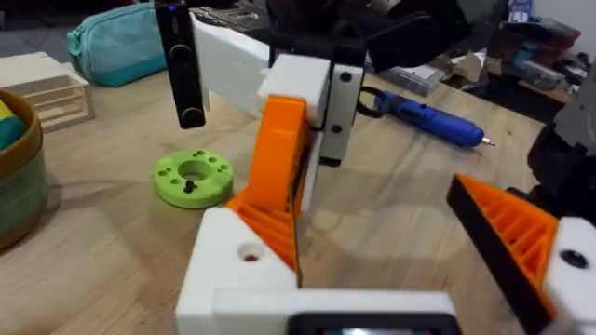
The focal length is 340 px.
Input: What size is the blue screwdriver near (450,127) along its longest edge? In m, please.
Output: 0.238 m
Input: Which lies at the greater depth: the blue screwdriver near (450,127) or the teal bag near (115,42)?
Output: the blue screwdriver
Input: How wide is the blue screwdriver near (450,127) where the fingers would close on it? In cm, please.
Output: 4.1 cm
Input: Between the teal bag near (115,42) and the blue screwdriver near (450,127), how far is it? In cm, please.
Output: 56.8 cm
